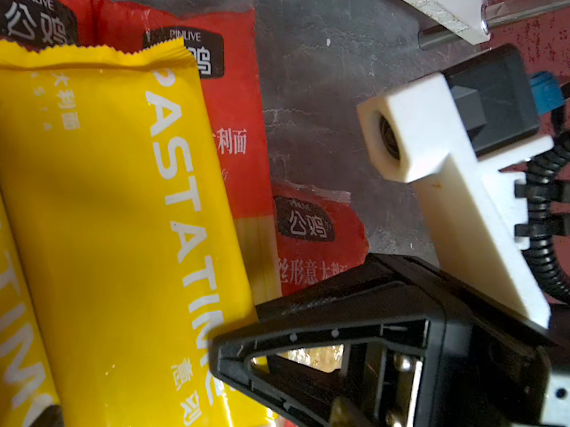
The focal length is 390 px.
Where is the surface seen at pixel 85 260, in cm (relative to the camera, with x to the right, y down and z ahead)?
(-6.4, 1.4, 11.5)

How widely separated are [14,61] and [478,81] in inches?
5.96

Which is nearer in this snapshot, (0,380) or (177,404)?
(0,380)

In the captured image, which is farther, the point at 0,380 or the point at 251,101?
the point at 251,101

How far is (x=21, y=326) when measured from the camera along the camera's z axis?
0.10m

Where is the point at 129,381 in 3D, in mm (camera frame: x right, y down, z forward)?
(-52, 52, 122)

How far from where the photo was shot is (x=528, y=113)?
148mm

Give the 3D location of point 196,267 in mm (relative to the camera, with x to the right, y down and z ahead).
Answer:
(-34, 19, 145)

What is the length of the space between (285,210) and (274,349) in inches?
4.17

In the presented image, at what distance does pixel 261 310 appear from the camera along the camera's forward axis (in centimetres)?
16.5

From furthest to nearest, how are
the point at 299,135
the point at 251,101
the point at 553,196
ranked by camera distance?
the point at 299,135 > the point at 251,101 > the point at 553,196

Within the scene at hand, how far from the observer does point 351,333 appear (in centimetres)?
14.6

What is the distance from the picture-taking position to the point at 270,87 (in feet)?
0.94

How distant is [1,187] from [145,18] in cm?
10.2

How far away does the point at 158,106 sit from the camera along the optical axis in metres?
0.14

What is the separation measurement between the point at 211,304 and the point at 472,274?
10.1cm

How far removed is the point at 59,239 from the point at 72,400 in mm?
48

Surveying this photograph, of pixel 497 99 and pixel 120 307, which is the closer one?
pixel 120 307

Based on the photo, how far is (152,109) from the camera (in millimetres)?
135

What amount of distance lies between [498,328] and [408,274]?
0.04m

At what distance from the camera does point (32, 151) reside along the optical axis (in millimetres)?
108

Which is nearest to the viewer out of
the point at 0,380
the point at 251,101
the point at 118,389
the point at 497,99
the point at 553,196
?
the point at 0,380

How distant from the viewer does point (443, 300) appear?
152 millimetres
